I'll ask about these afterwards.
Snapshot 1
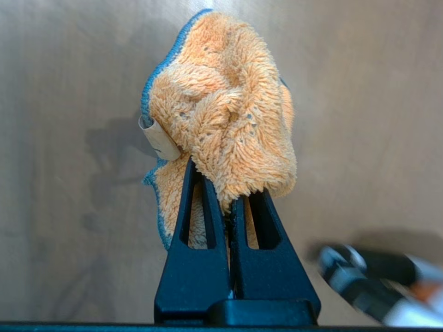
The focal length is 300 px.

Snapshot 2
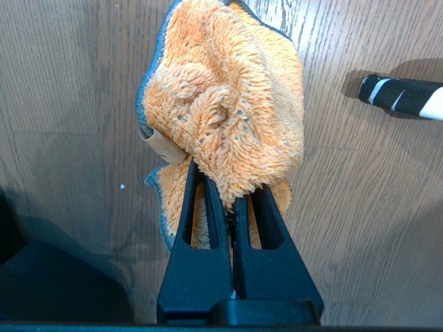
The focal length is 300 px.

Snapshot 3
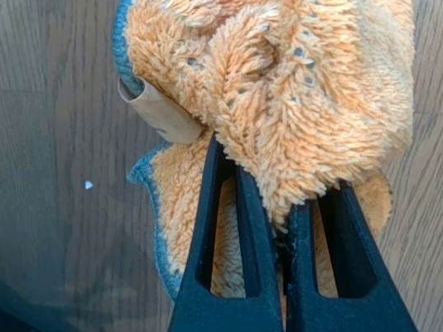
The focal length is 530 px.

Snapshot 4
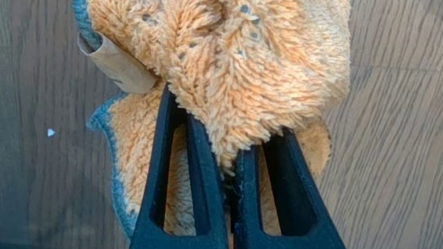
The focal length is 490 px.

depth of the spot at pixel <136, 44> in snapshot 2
36.3 centimeters.

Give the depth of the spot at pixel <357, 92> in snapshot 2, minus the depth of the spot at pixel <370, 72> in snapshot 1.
8.4 centimeters.

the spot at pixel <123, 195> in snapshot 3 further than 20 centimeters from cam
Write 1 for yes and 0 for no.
1

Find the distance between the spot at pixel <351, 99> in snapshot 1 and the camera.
32.3 centimeters.

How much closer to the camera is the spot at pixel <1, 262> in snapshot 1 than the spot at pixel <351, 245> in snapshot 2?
19.9 centimeters.

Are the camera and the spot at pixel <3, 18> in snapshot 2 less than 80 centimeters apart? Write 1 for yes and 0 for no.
1

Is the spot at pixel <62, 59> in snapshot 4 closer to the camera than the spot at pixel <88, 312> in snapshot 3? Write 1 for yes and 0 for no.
1

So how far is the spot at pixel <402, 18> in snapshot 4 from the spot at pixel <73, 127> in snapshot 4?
29.7 centimeters.

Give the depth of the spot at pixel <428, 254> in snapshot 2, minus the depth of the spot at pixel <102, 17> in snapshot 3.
14.1 centimeters.

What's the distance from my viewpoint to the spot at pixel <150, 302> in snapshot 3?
49.8 centimeters.

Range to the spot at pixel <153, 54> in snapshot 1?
27.6 centimeters.

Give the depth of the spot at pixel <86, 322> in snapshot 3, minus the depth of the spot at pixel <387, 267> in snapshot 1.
15.4 centimeters.

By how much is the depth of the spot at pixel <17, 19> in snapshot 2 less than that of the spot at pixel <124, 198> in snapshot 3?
11.6 centimeters.

